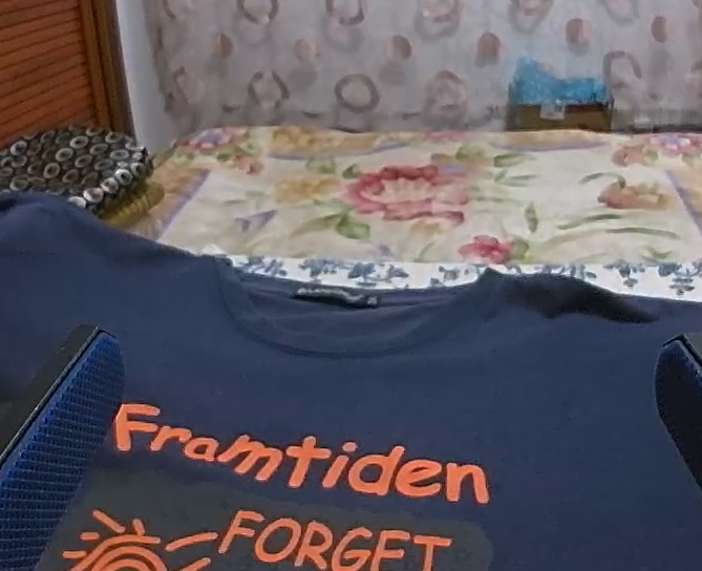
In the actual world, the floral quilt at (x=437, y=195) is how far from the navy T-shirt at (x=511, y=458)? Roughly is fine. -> 1.0 m
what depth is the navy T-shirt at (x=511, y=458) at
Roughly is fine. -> 0.3 m
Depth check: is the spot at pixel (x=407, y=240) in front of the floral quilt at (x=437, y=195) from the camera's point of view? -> yes
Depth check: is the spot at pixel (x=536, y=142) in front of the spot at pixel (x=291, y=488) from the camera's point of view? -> no
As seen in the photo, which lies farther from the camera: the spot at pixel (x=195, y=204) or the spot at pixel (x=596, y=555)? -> the spot at pixel (x=195, y=204)
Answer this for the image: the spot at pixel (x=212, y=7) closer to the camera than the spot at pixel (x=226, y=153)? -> no
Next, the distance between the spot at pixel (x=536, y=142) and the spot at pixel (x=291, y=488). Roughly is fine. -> 1.3 m
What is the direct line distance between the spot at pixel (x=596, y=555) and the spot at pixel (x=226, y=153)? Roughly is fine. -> 1.4 m
